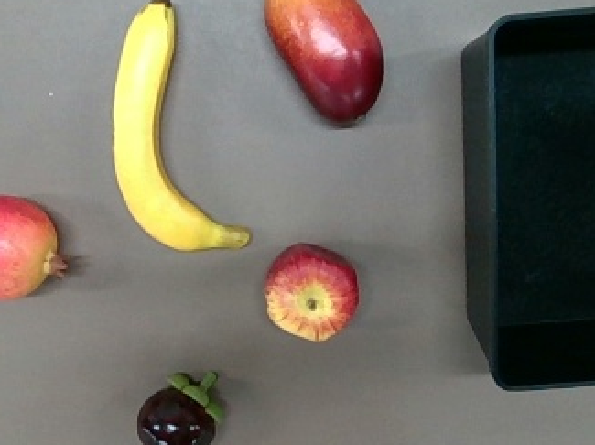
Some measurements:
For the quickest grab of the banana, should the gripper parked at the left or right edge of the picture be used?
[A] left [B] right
A
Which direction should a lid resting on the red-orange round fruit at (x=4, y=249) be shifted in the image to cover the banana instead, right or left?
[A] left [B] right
B
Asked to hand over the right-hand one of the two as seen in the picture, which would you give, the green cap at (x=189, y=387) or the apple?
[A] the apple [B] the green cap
A
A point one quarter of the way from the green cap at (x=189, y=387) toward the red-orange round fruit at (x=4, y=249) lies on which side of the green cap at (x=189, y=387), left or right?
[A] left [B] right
A
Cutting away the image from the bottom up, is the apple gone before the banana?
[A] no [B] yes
B
